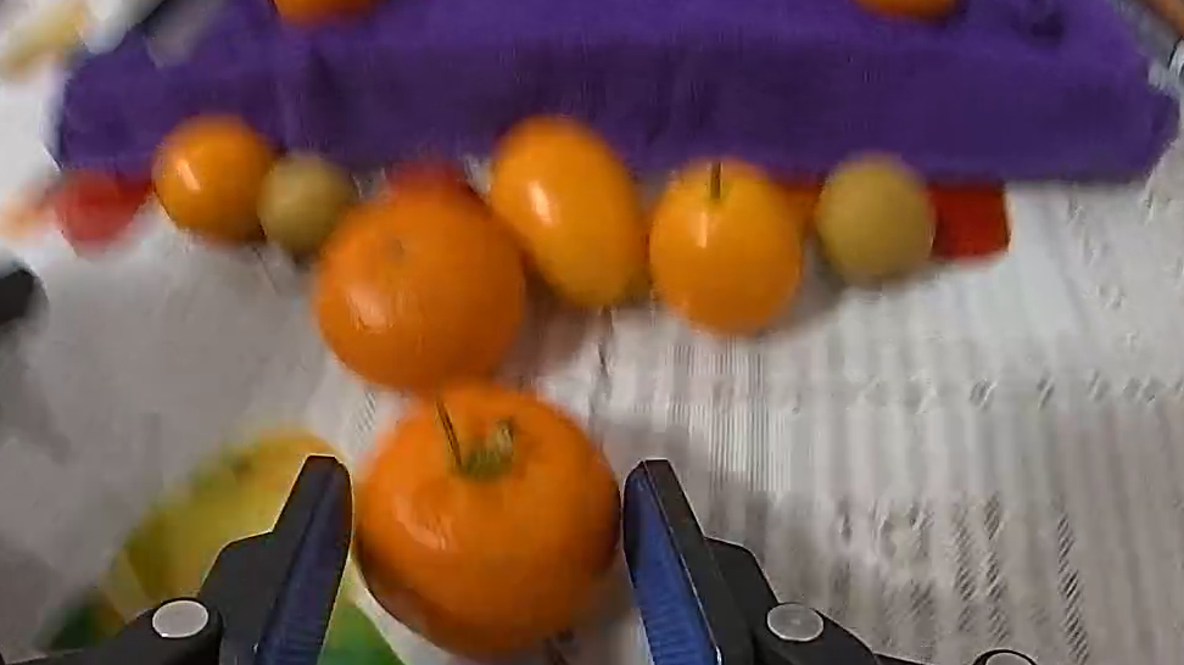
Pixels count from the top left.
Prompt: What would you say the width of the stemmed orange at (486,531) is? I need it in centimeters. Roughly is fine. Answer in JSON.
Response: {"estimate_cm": 4}

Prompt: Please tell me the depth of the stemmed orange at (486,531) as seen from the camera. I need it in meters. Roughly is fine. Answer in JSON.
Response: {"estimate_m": 0.10}

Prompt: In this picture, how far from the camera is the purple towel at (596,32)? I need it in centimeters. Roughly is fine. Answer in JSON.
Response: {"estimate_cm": 17}

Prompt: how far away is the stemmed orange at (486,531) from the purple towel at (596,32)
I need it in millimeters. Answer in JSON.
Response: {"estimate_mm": 117}

